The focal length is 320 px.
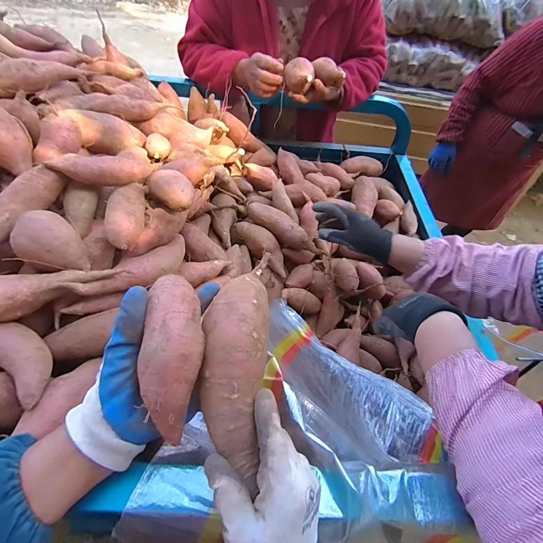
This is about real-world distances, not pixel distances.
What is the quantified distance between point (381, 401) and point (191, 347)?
0.438 meters

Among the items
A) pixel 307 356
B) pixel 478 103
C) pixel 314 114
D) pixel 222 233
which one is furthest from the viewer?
pixel 478 103

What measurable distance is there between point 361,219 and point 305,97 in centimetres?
37.5

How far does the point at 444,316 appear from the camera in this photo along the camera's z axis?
40.3cm

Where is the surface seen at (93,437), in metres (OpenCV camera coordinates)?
(-0.145, 0.135, 0.259)

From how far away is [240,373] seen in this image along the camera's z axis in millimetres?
273

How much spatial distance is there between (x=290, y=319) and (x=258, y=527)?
1.336 feet

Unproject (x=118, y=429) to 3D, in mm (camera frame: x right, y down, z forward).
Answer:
(-129, 133, 268)

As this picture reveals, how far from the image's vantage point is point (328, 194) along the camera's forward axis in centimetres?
87.5

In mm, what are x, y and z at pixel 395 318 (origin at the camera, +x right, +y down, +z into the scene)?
(182, 69, 466)

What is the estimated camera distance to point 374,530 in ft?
0.949

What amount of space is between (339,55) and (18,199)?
89.3cm

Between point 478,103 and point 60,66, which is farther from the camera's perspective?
point 478,103

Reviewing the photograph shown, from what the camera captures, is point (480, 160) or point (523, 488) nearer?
point (523, 488)

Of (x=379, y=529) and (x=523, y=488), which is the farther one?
(x=379, y=529)

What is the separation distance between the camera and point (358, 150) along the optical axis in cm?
108.3

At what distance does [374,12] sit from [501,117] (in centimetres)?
77.8

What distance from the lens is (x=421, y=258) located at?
22.04 inches

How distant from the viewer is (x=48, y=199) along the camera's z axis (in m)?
0.422

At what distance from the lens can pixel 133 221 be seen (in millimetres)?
404

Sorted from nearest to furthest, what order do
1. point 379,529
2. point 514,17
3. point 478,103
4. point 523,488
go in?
point 523,488
point 379,529
point 478,103
point 514,17

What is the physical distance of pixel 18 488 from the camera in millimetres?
241

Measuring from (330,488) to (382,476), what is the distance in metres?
0.053
